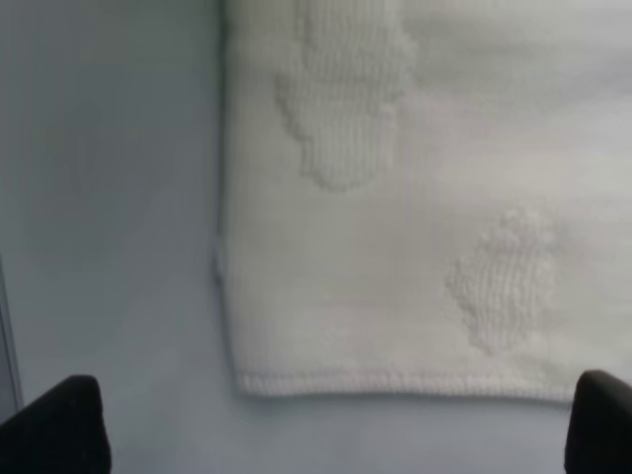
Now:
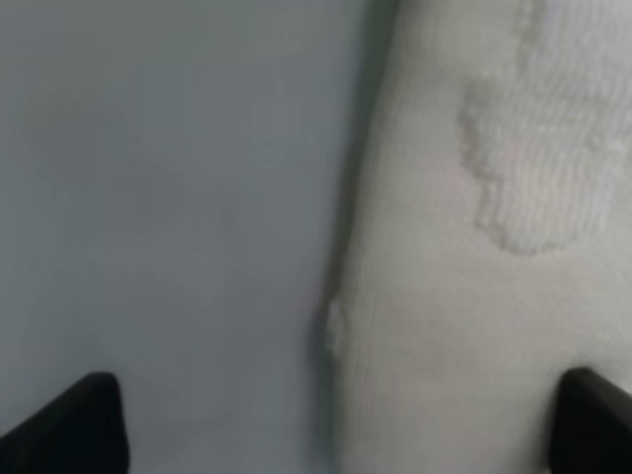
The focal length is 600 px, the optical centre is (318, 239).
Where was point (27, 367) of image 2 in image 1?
[31, 300]
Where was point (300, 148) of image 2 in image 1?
[189, 131]
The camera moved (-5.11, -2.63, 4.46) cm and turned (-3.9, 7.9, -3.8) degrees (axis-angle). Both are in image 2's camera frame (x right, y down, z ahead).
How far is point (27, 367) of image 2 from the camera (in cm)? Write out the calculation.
Match in image 1: (31, 300)
Lens distortion: small
Corrected for the turn = (31, 300) rotated by (3.9, -7.9, 3.8) degrees = (-80, 239)
Shift in y = 239 − 367 = -128 px
Pixels from centre = 239 − 239 = 0 px
Depth = (focal length × move down − pixels from centre × move ahead) / shift = (600 × (-2.63) − 0 × 4.46) / (-128) = (-1578 − 0) / (-128) = -1578 / (-128) = 12.3 cm
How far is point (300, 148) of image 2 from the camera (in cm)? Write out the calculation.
Match in image 1: (189, 131)
Lens distortion: small
Corrected for the turn = (189, 131) rotated by (3.9, -7.9, 3.8) degrees = (106, 71)
Shift in x = 106 − 300 = -194 px
Pixels from centre = 106 − 318 = -212 px
Depth = (focal length × move right − pixels from centre × move ahead) / shift = (600 × (-5.11) − (-212) × 4.46) / (-194) = (-3066 − (-945.52)) / (-194) = -2120.48 / (-194) = 10.9 cm
